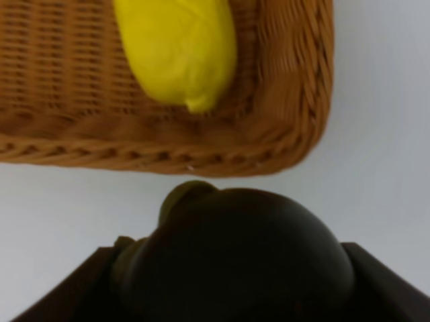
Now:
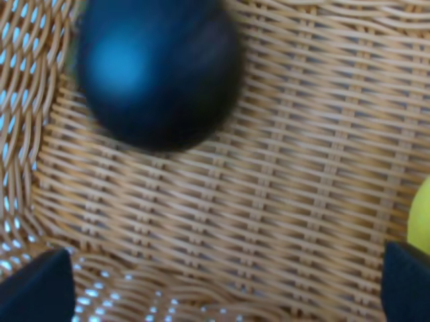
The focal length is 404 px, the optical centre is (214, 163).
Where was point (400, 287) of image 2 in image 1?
on the gripper
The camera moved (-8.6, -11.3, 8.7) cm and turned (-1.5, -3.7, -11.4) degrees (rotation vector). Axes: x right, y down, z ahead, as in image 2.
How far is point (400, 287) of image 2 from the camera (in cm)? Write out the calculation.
In image 1: it moves with the camera, so can't triangulate
Estimated depth ≈ 10.8 cm
